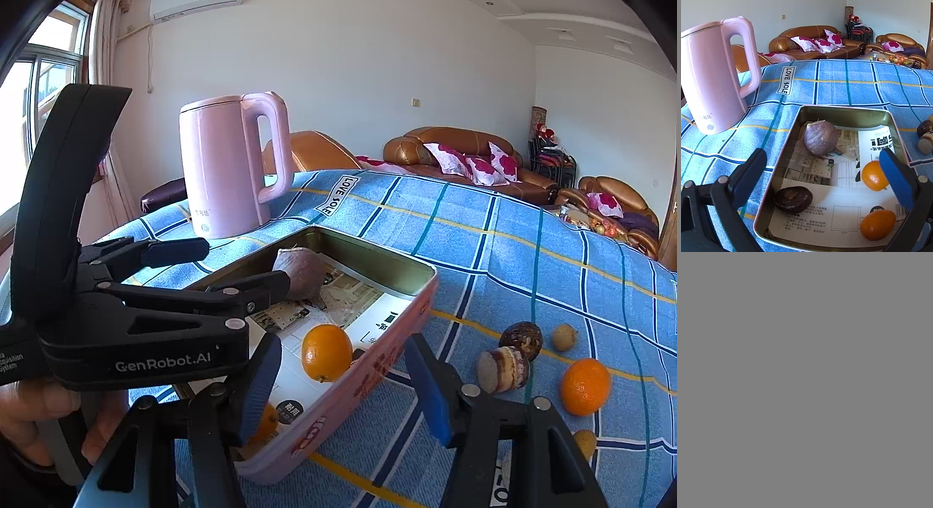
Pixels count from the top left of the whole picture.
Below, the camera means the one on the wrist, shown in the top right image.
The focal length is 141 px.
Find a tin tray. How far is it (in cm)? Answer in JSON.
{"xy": [845, 110], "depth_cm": 22.7}
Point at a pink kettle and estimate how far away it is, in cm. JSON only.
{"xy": [711, 81], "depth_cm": 19.7}
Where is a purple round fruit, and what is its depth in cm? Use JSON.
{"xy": [820, 138], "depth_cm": 18.6}
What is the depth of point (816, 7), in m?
2.691
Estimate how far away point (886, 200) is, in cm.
13.6
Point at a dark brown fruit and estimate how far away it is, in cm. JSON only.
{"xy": [793, 199], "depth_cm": 12.2}
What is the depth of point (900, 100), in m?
0.313
